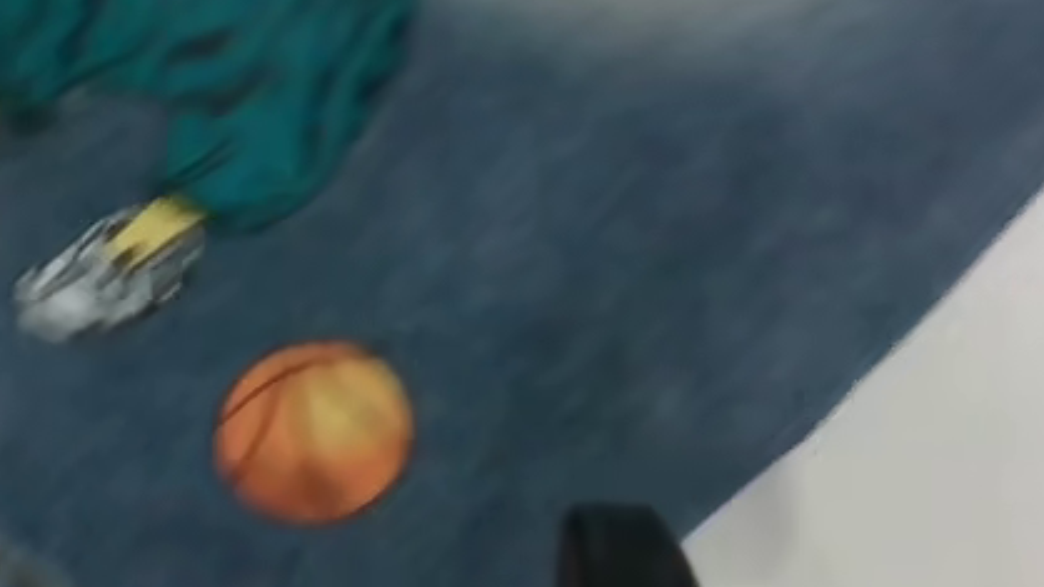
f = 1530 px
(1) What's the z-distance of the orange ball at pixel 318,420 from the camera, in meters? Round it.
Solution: 0.22 m
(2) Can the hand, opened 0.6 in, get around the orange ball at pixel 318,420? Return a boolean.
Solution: False
